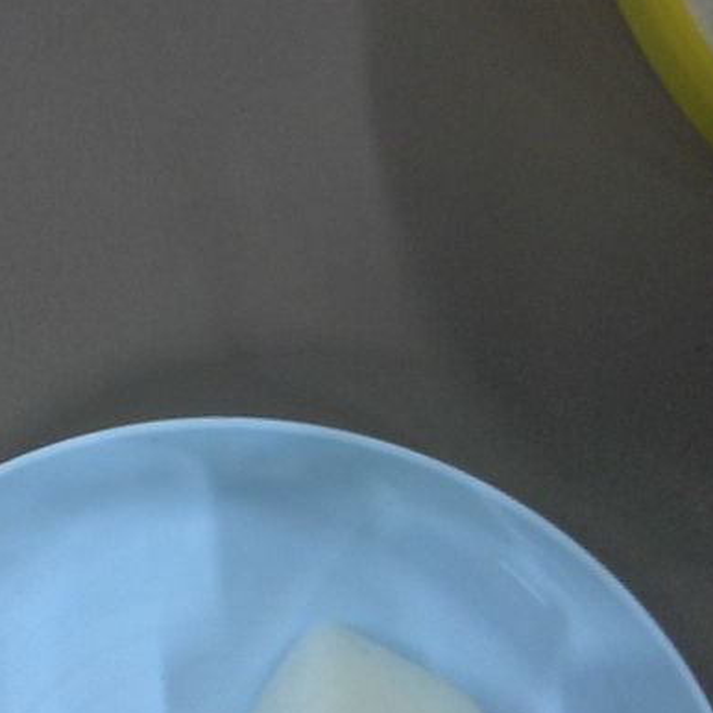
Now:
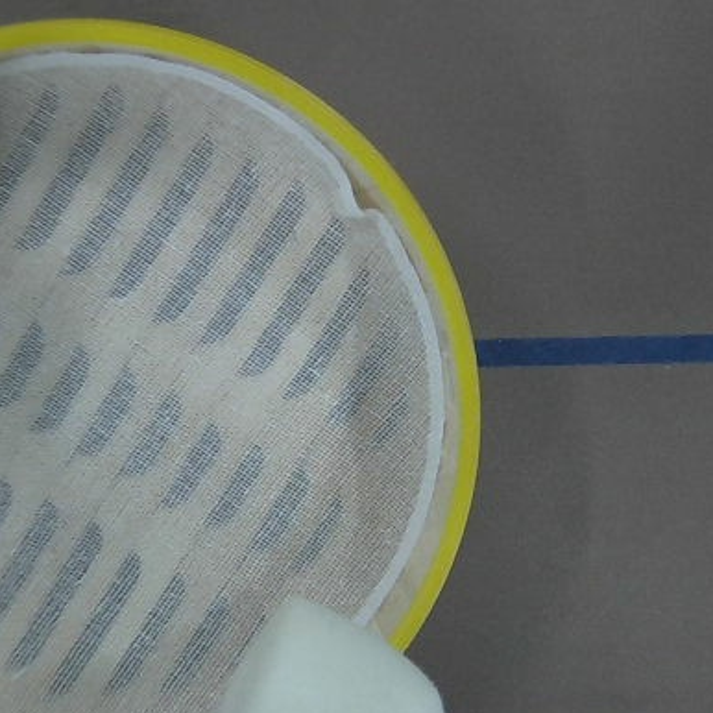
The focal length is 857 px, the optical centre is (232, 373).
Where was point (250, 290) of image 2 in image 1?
out of view
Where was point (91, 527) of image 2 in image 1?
out of view
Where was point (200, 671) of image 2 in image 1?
out of view
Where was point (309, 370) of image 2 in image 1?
out of view
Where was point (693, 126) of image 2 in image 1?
out of view
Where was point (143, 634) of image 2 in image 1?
out of view
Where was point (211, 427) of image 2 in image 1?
out of view
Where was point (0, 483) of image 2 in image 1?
out of view
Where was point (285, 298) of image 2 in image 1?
out of view
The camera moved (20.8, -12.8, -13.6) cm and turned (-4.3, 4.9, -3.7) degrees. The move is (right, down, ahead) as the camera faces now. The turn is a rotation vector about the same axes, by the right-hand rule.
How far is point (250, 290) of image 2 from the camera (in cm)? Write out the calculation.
Same point in image 1: out of view, so can't triangulate
Depth ~ 26.6 cm
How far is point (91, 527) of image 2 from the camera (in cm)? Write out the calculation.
Same point in image 1: out of view, so can't triangulate
Depth ~ 27.4 cm
